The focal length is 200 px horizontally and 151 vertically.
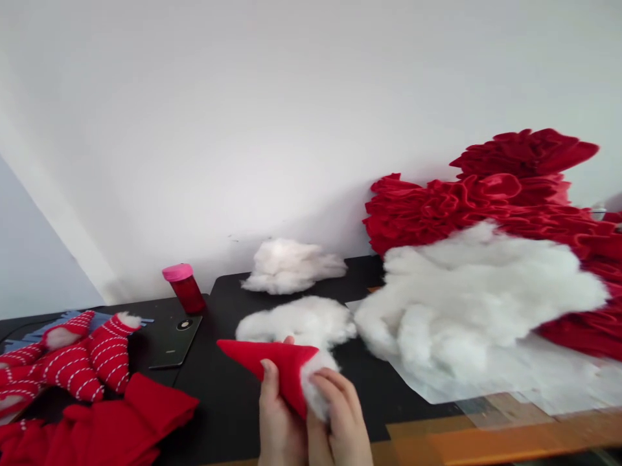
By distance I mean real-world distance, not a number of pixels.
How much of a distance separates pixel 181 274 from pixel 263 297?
10.29 inches

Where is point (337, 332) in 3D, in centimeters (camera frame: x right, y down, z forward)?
(4.7, 25.3, 40.8)

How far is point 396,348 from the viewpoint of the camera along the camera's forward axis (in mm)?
395

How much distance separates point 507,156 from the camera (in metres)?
0.609

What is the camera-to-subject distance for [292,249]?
1.939ft

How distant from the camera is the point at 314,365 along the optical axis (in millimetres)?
260

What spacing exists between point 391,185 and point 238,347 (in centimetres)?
67.2

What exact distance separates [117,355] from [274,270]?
0.424 m

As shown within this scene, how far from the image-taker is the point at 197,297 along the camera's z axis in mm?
530

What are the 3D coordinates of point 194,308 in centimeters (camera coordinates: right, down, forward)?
(-33.0, 28.7, 52.1)

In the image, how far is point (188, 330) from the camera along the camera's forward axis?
1.481ft

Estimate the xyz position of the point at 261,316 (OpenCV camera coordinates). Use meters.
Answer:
(-0.116, 0.258, 0.457)

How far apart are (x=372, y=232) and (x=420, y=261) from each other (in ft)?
0.820

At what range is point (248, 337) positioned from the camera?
39.8cm

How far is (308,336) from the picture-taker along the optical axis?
0.387 m

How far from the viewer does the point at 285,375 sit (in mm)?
246

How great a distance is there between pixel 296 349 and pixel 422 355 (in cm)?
23.1

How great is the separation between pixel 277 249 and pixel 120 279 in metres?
0.620
